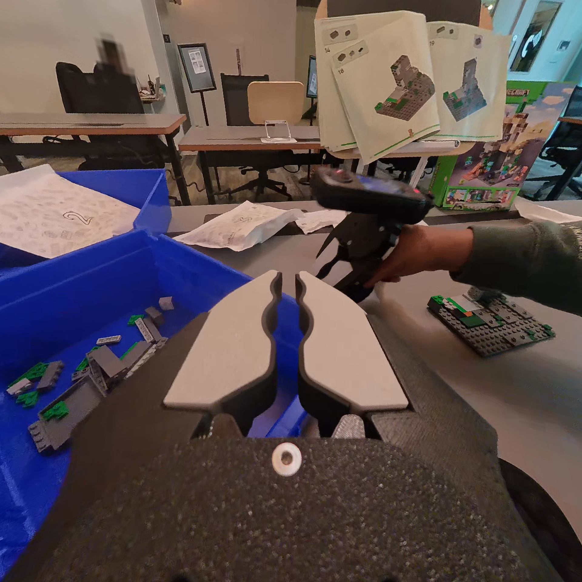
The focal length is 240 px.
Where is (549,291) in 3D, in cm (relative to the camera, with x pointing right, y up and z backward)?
(24.8, 0.0, -23.4)

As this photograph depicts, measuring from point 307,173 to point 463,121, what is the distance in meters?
3.132

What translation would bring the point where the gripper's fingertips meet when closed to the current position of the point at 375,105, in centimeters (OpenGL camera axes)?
(13.7, 28.9, -24.9)

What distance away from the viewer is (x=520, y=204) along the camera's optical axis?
601 millimetres

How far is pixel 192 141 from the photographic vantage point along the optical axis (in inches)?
60.77

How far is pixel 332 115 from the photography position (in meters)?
0.410

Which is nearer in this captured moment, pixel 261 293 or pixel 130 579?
pixel 130 579

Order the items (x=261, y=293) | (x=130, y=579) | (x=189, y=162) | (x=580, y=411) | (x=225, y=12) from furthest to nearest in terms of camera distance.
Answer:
(x=225, y=12) > (x=189, y=162) > (x=580, y=411) > (x=261, y=293) > (x=130, y=579)

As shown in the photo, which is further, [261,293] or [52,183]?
[52,183]

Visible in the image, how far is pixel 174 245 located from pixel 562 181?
12.438 feet

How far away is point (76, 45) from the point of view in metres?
3.080

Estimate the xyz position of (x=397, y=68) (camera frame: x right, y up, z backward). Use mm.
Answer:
(166, 346, -380)

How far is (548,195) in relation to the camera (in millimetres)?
2713

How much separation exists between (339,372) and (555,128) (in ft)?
15.300

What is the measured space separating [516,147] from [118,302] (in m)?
0.876

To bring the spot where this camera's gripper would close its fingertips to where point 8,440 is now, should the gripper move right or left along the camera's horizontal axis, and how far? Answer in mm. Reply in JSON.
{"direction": "left", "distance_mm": 230}

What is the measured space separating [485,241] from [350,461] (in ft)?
0.924

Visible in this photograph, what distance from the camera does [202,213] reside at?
0.609 metres

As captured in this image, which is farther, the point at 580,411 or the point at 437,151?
the point at 437,151

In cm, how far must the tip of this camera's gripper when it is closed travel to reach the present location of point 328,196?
10.8

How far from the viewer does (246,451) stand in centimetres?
5.0

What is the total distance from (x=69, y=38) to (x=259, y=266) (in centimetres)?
485.6

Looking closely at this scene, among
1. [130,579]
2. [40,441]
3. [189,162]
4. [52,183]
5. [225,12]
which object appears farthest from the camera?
[225,12]

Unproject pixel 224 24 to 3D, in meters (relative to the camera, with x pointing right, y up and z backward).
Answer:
(-1.335, 5.350, -4.900)

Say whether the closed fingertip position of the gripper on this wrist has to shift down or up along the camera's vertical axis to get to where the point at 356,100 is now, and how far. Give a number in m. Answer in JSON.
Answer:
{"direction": "up", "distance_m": 0.299}

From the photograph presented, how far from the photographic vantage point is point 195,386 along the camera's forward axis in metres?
0.067

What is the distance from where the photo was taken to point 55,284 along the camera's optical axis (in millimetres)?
262
